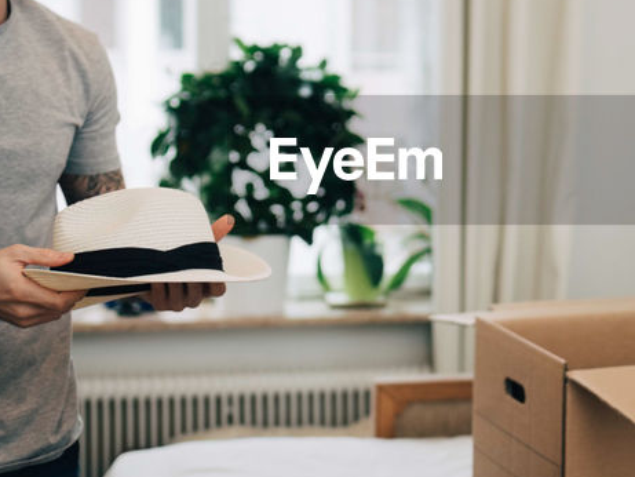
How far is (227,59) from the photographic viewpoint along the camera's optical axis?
3.46 meters

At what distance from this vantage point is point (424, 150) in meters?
3.43

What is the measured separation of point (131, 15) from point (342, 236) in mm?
867

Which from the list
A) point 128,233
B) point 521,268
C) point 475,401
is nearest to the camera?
point 128,233

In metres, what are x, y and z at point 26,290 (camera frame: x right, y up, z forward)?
(-0.31, -0.05, 1.38)

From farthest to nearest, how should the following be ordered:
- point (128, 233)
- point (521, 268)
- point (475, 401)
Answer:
point (521, 268), point (475, 401), point (128, 233)

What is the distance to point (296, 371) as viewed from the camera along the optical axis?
3338 millimetres

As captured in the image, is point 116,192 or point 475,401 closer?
point 116,192

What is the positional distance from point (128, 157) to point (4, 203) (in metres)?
1.94

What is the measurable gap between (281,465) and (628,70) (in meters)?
1.54

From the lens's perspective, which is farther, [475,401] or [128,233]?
[475,401]

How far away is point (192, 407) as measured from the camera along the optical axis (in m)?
3.22

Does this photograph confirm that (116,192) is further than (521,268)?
No

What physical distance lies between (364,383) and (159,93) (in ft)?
3.30

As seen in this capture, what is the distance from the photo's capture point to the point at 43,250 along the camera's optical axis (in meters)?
1.39

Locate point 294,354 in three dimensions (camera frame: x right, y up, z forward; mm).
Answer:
(-57, -319, 3372)

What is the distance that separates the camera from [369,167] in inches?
135

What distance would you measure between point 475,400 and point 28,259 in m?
0.90

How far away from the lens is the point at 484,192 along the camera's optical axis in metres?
3.16

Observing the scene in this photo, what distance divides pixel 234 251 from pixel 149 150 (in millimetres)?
1800

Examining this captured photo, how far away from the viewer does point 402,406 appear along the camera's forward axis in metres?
2.80

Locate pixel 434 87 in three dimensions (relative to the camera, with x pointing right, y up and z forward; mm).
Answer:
(327, 422, 3307)

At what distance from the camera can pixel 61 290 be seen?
4.60 ft
